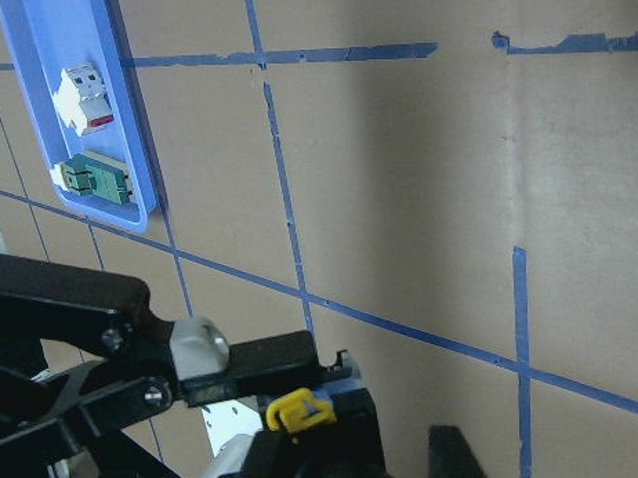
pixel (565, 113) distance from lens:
38.4 cm
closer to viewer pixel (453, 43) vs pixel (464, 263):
pixel (453, 43)
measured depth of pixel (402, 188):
49.9 cm
